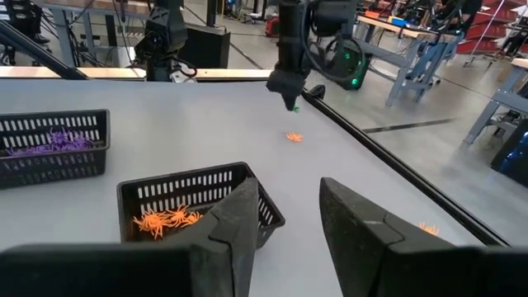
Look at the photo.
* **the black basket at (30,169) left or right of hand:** left
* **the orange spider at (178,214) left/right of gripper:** left
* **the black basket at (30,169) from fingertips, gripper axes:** 0.291 m left, then 0.082 m down, then 0.192 m forward
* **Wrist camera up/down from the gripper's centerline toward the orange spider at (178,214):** down
